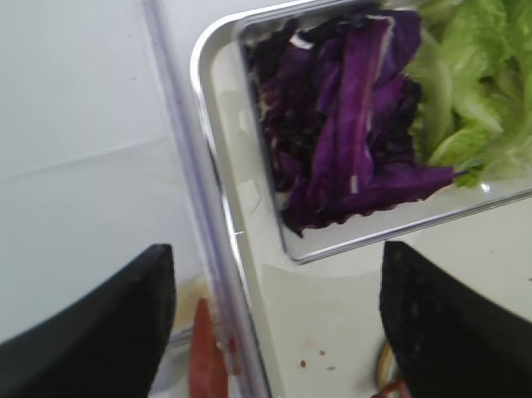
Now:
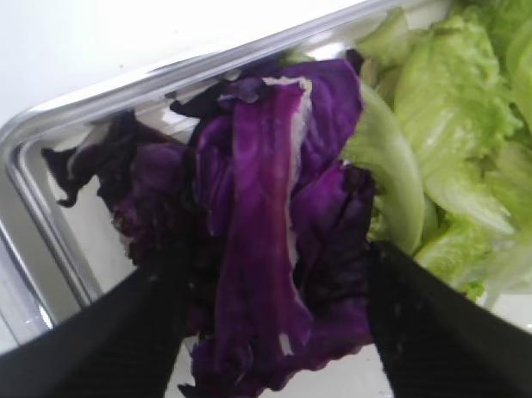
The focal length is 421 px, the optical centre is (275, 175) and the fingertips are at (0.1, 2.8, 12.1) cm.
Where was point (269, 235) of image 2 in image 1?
[358, 107]
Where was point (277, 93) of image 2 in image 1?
[374, 23]
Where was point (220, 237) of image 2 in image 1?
[323, 112]
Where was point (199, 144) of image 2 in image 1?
[320, 51]
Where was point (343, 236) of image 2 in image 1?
[398, 121]
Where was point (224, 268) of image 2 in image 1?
[325, 128]
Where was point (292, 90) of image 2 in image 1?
[383, 22]
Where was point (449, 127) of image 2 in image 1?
[472, 57]
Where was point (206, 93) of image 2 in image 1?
[328, 22]
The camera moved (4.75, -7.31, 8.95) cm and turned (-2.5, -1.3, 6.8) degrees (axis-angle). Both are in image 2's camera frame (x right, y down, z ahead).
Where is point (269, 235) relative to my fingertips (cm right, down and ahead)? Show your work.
Same point in image 1: (358, 107)
Lens distortion: small
Corrected for the turn = (358, 107) rotated by (2.5, 1.3, -6.8) degrees = (359, 78)
Disparity in y = 78 - 235 = -157 px
Pixels from centre = 78 - 175 = -97 px
Depth = (focal length * move down - pixels from centre * move ahead) / disparity = (421 * (-7.31) - (-97) * 8.95) / (-157) = (-3077.51 - (-868.15)) / (-157) = -2209.36 / (-157) = 14.1 cm
Right of the camera = (x - centre x) * depth / focal length = (269 - 275) * 14.1 / 421 = -0.2 cm
Down from the camera = (y - centre y) * depth / focal length = (235 - 175) * 14.1 / 421 = 2.0 cm
Offset = (right, down, depth) - fingertips = (-0.2, 2.0, 14.1) - (0.1, 2.8, 12.1) = (-0.3, -0.8, 2.0) cm
Between the fingers? no
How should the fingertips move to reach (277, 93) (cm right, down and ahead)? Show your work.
Same point in image 1: (374, 23)
Lens distortion: small
Corrected for the turn = (374, 23) rotated by (2.5, 1.3, -6.8) degrees = (366, -10)
Disparity in y = -10 - 93 = -103 px
Pixels from centre = -10 - 175 = -185 px
Depth = (focal length * move down - pixels from centre * move ahead) / disparity = (421 * (-7.31) - (-185) * 8.95) / (-103) = (-3077.51 - (-1655.75)) / (-103) = -1421.76 / (-103) = 13.8 cm
Right of the camera = (x - centre x) * depth / focal length = (277 - 275) * 13.8 / 421 = 0.1 cm
Down from the camera = (y - centre y) * depth / focal length = (93 - 175) * 13.8 / 421 = -2.7 cm
Offset = (right, down, depth) - fingertips = (0.1, -2.7, 13.8) - (0.1, 2.8, 12.1) = (0.0, -5.5, 1.7) cm
Between the fingers? no
